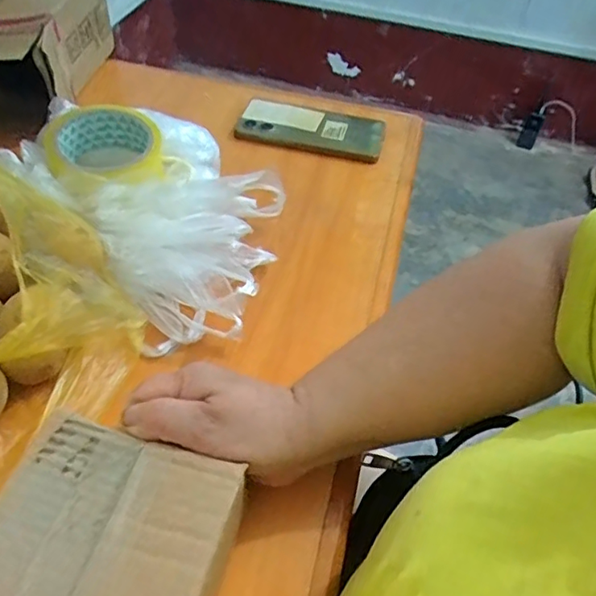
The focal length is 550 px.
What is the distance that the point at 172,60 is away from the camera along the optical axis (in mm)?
2358

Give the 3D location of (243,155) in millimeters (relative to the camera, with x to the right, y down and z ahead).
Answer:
(-61, -161, 619)

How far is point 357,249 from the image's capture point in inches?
20.51

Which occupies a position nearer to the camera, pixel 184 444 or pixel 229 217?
pixel 184 444

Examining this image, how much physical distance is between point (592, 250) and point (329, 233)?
27.1 cm

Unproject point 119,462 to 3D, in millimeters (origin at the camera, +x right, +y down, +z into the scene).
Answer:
(-94, 87, 290)

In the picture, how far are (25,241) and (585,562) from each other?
376 mm

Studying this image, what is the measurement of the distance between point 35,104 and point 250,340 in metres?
0.402

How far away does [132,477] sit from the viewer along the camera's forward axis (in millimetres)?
285

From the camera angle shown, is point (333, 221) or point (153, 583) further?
point (333, 221)

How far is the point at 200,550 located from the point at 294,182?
38.7cm

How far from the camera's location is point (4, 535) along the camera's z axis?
10.24 inches

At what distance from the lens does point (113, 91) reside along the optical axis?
711 millimetres

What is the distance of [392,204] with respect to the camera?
0.567m

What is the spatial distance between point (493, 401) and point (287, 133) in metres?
0.409

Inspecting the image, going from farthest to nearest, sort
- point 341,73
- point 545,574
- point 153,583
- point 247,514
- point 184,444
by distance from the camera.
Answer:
point 341,73 → point 247,514 → point 184,444 → point 153,583 → point 545,574

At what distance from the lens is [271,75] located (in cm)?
255.2

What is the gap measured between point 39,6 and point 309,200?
39.6cm

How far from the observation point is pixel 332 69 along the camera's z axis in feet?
7.825

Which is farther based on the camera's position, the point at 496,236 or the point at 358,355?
the point at 496,236

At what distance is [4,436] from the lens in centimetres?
36.5

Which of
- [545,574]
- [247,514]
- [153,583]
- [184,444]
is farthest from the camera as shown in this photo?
[247,514]

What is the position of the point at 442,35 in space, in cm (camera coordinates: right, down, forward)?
(55.9, -101.7, 213.1)
